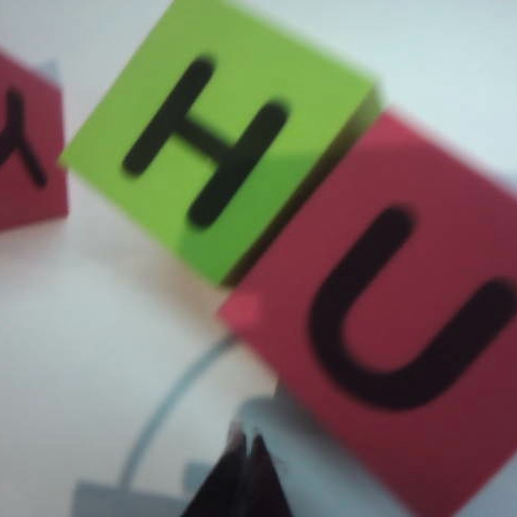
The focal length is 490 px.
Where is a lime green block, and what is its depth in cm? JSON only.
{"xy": [262, 65], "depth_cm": 9.7}
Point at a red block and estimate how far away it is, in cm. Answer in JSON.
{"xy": [434, 318], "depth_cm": 7.7}
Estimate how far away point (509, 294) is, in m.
0.074
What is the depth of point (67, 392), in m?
0.156
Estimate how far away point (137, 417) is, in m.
0.147
